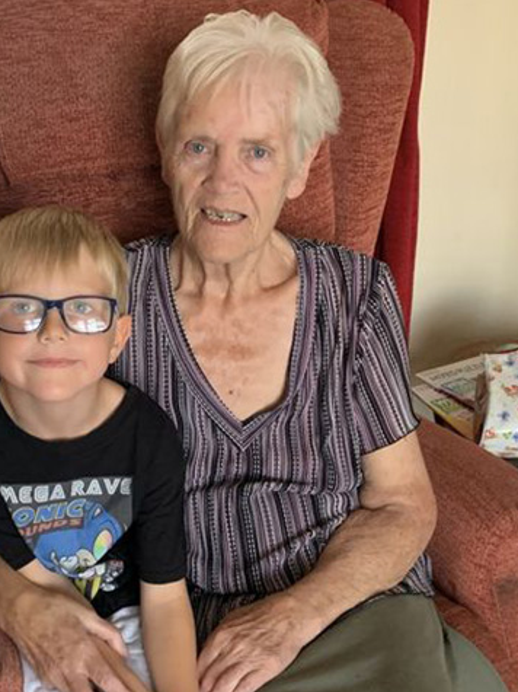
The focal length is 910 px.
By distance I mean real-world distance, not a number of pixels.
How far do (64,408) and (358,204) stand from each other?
70 centimetres

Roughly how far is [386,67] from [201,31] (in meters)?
0.43

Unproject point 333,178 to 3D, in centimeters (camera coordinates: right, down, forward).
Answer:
(12, -27, 155)

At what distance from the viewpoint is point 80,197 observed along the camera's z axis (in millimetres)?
1331

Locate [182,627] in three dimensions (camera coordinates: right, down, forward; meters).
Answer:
(-0.09, 0.35, 1.11)

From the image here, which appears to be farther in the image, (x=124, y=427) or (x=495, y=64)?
(x=495, y=64)

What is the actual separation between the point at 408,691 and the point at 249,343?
0.51 m

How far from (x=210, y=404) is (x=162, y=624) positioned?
31 cm

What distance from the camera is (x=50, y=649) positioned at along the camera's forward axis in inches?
40.5

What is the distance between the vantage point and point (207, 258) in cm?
123

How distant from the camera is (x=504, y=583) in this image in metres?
1.32

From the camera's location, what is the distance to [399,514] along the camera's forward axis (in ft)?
4.16

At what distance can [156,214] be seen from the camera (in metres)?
1.39

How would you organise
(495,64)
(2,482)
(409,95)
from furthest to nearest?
1. (495,64)
2. (409,95)
3. (2,482)

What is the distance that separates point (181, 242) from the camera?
51.9 inches

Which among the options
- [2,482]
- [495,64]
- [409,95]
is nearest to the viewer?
[2,482]

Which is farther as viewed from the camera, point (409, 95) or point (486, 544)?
point (409, 95)

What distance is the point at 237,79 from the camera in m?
1.19

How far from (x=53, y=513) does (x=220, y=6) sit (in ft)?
2.52

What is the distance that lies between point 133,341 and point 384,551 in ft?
1.48

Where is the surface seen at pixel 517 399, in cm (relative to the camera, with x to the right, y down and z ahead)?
(45, 10, 163)

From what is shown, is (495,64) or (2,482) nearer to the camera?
(2,482)

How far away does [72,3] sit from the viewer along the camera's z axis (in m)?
1.31
